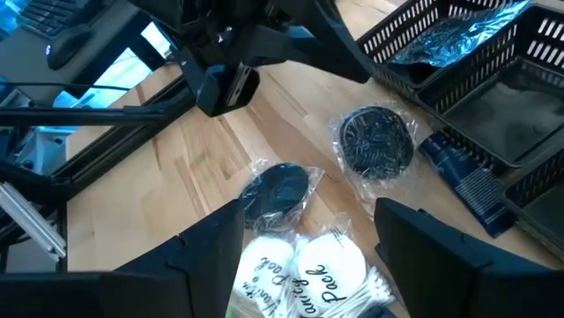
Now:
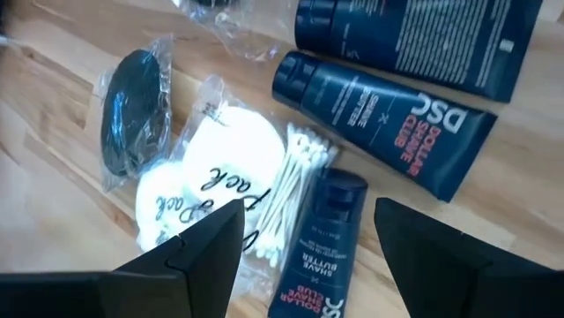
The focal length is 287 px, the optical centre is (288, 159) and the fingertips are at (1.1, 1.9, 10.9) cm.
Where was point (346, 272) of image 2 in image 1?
out of view
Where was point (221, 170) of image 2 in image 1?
[325, 269]
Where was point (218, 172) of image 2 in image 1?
[322, 269]
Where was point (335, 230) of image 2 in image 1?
out of view
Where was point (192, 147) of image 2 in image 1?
[311, 245]
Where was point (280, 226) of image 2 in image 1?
out of view
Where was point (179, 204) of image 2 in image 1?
[277, 270]
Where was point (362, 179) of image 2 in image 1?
out of view
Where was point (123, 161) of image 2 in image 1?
[254, 221]
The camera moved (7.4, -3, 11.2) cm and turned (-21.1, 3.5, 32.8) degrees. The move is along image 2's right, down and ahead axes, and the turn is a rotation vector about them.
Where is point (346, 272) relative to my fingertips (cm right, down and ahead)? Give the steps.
In image 1: out of view, so can't triangulate
Depth by eye ~ 14.8 cm
Right of the camera = (x - centre x) * depth / focal length = (346 - 288) * 14.8 / 287 = 3.0 cm
Down from the camera = (y - centre y) * depth / focal length = (272 - 159) * 14.8 / 287 = 5.8 cm
Offset = (right, down, depth) - fingertips = (3.0, 5.8, 14.8) - (1.1, 1.9, 10.9) = (1.9, 3.9, 3.9) cm
Between the fingers? no
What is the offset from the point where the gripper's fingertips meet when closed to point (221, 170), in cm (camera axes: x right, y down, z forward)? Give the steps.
In image 1: (325, 269)
Lens distortion: small
Corrected for the turn = (325, 269) rotated by (21.1, -3.5, -32.8) degrees = (328, 133)
Parallax in x = 328 - 221 = 107 px
Pixels from centre = 328 - 288 = 40 px
Depth = (focal length * move right - pixels from centre * move ahead) / parallax = (287 * 7.4 - 40 * 11.2) / 107 = (2123.8 - 448) / 107 = 1675.8 / 107 = 15.7 cm
Right of the camera = (x - centre x) * depth / focal length = (221 - 288) * 15.7 / 287 = -3.7 cm
Down from the camera = (y - centre y) * depth / focal length = (170 - 159) * 15.7 / 287 = 0.6 cm
Offset = (right, down, depth) - fingertips = (-3.7, 0.6, 15.7) - (1.1, 1.9, 10.9) = (-4.8, -1.3, 4.8) cm
Between the fingers? no
